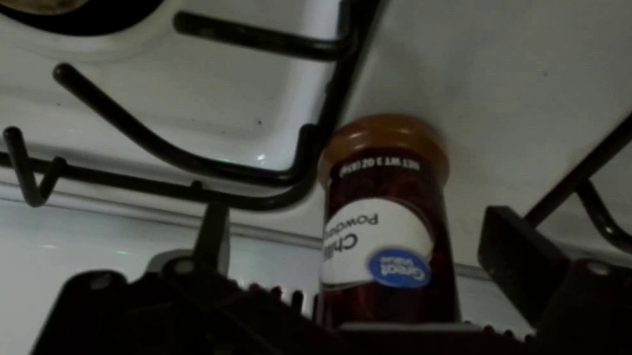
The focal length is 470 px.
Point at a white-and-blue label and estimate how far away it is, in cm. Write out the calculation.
Location: (398, 268)
Edge pixels: (368, 268), (429, 268)
Apparent size = 429 - 368 = 61 px
Actual size ≈ 1.7 cm
Distance from the camera = focal length * actual size / apparent size = 470 * 1.7 / 61 = 13.1 cm
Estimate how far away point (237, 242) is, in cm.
24.0
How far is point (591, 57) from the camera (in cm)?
15.3
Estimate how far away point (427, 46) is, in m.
0.16
